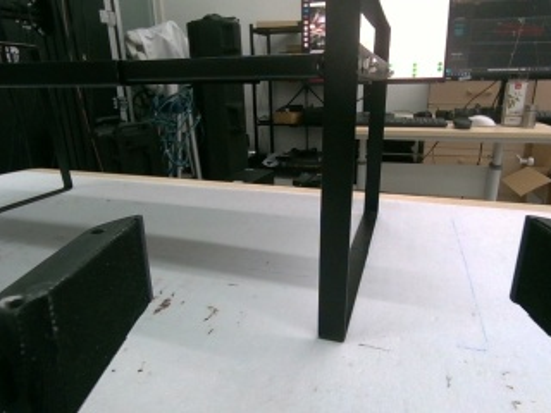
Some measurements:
Is the spot at pixel 295,202 out past 17 centimeters from the camera?
Yes
Which is further into the scene, the spot at pixel 398,221 or the spot at pixel 441,61?
The spot at pixel 441,61
Work out how far the spot at pixel 376,357 is from the camera's viewpoint.
19 centimeters
Judging by depth only, is the spot at pixel 412,95 nearer to the viewer than the spot at pixel 515,52?
No
how far away is the spot at pixel 488,50 from the camera in this shot
142 centimeters
